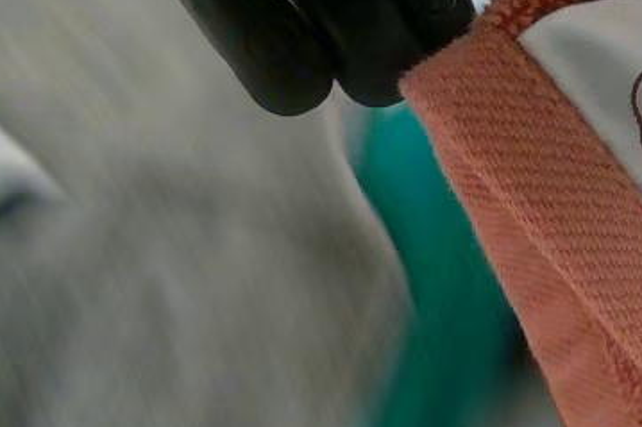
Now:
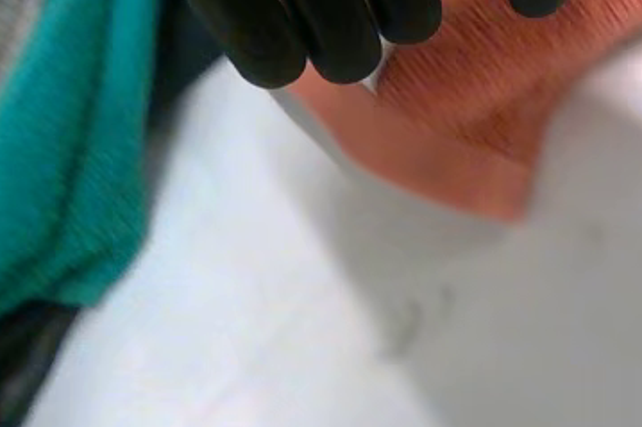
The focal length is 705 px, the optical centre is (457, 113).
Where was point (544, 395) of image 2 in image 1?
out of view
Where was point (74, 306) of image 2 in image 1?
out of view
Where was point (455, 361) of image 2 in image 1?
out of view
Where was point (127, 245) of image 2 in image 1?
out of view
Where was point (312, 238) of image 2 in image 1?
out of view
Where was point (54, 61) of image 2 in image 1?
out of view
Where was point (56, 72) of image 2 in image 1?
out of view
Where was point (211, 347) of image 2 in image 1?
out of view
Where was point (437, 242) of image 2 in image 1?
out of view
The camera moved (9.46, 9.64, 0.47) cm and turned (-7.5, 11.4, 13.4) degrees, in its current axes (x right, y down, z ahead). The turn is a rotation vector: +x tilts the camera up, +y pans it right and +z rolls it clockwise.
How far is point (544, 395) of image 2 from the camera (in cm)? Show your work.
Match in image 1: out of view, so can't triangulate
Depth ~ 15.2 cm
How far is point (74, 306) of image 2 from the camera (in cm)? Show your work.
Match in image 1: out of view, so can't triangulate
Depth ~ 24.0 cm
